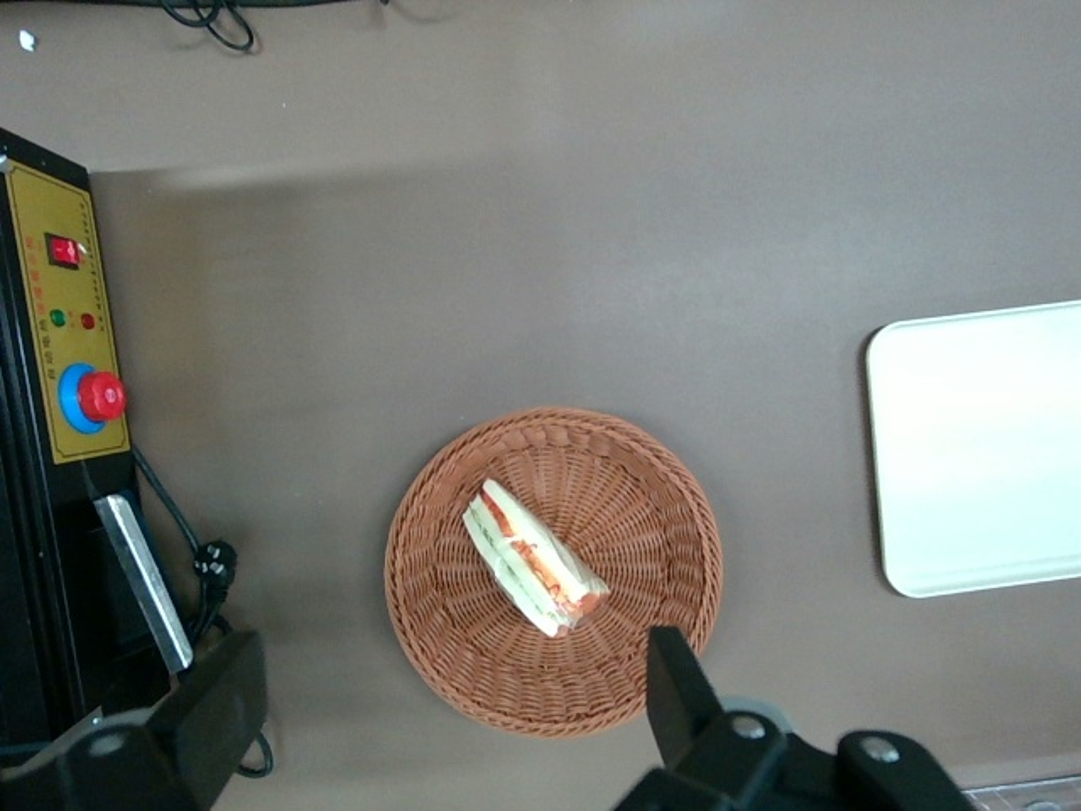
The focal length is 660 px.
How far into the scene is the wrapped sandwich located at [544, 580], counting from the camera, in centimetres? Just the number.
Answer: 51.7
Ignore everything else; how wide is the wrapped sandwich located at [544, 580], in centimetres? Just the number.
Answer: 5.9
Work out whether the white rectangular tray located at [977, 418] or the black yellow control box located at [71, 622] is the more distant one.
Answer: white rectangular tray
